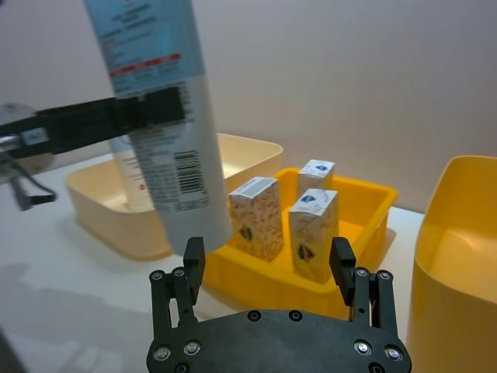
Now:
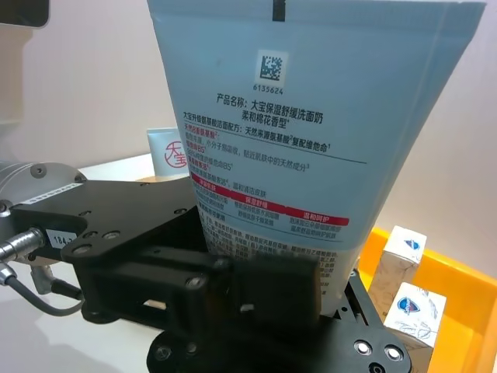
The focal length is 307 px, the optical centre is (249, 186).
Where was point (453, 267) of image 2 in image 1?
[359, 185]
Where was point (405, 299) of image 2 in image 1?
[307, 196]
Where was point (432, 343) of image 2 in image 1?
[320, 214]
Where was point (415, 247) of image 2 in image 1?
[323, 169]
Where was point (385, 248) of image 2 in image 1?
[299, 172]
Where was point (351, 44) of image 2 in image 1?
out of view
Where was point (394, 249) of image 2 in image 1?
[306, 172]
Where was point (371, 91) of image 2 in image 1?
out of view
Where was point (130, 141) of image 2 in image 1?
hidden
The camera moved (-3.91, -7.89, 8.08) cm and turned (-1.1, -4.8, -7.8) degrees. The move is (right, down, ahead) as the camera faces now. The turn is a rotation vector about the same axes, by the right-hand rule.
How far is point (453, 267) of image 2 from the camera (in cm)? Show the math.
Match in image 1: (359, 185)
Lens distortion: small
Corrected for the turn = (359, 185) rotated by (1.1, 4.8, 7.8) degrees = (388, 196)
Parallax in y = 196 - 267 = -71 px
Pixels from centre = 196 - 186 = 10 px
Depth = (focal length * move down - pixels from centre * move ahead) / parallax = (307 * (-7.89) - 10 * 8.08) / (-71) = (-2422.23 - 80.8) / (-71) = -2503.03 / (-71) = 35.3 cm
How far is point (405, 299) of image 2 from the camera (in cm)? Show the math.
Match in image 1: (307, 196)
Lens distortion: small
Corrected for the turn = (307, 196) rotated by (1.1, 4.8, 7.8) degrees = (332, 200)
Parallax in y = 200 - 299 = -99 px
Pixels from centre = 200 - 186 = 14 px
Depth = (focal length * move down - pixels from centre * move ahead) / parallax = (307 * (-7.89) - 14 * 8.08) / (-99) = (-2422.23 - 113.12) / (-99) = -2535.35 / (-99) = 25.6 cm
